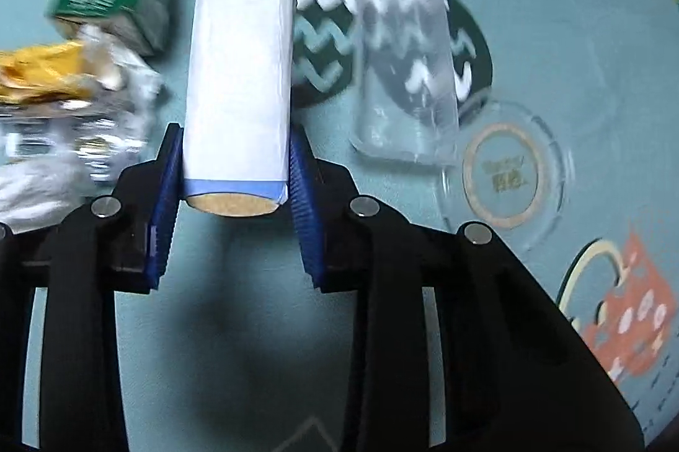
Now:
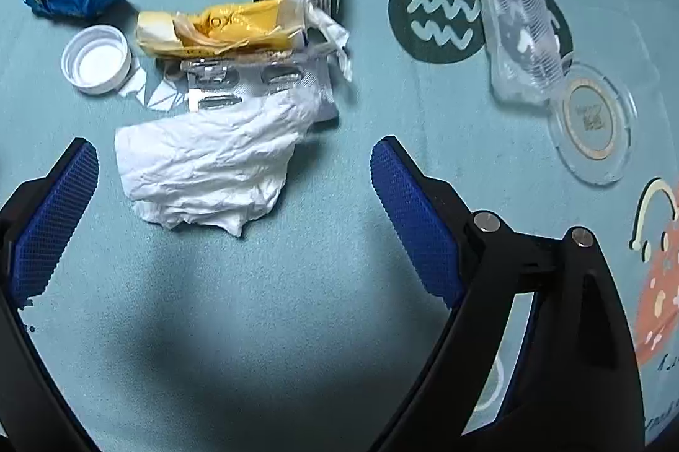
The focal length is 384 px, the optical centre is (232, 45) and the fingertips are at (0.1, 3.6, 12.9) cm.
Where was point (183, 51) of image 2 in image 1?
out of view
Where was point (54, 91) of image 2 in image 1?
out of view
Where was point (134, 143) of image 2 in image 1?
out of view
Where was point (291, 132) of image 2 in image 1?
[48, 201]
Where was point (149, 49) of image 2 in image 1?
out of view
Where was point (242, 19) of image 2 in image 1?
[44, 63]
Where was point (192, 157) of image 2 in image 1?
out of view
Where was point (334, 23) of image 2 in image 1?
[142, 64]
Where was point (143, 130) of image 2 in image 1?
out of view
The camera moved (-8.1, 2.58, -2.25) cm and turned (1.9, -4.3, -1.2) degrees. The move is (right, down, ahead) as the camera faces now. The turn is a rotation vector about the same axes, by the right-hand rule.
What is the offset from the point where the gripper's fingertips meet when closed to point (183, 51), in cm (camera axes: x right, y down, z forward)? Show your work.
In image 1: out of view, so can't triangulate
Depth by eye ≈ 18.8 cm
Right of the camera = (x - centre x) * depth / focal length = (183 - 232) * 18.8 / 384 = -2.4 cm
Down from the camera = (y - centre y) * depth / focal length = (51 - 45) * 18.8 / 384 = 0.3 cm
Offset = (right, down, depth) - fingertips = (-2.4, 0.3, 18.8) - (0.1, 3.6, 12.9) = (-2.5, -3.3, 5.9) cm
Is that point where the fingertips would close? no
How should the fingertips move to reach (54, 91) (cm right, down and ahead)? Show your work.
In image 1: out of view, so can't triangulate
Depth by eye ≈ 20.6 cm
Right of the camera ≈ -10.5 cm
Down from the camera ≈ 2.7 cm
Offset = (right, down, depth) - fingertips = (-10.5, 2.7, 20.6) - (0.1, 3.6, 12.9) = (-10.6, -0.9, 7.7) cm
Is that point where the fingertips would close? no
